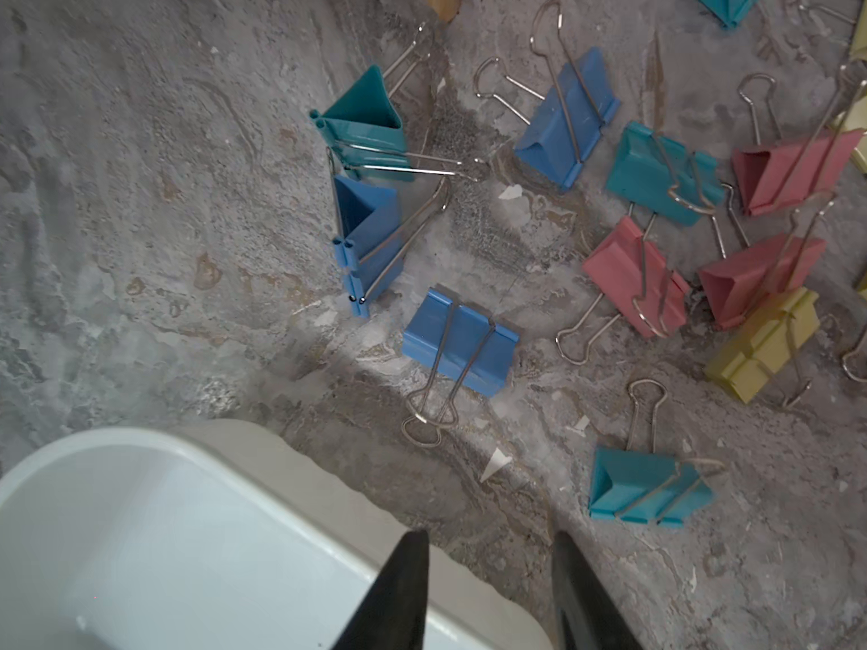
(1) Consider two statements: the teal clip at [645, 487] is to the right of the binder clips at [459, 341], and the teal clip at [645, 487] is to the left of the binder clips at [459, 341]. Which statement holds, the first claim or the second claim?
Solution: the first claim
(2) Sweeping your eyes across this photo in one direction, from which side, right or left, should you start so that the binder clips at [459, 341] is seen before the teal clip at [645, 487]?
Solution: left
(3) With the camera held level facing north, which way from centre lies the storage box at [143, 557], west or east?
Solution: west
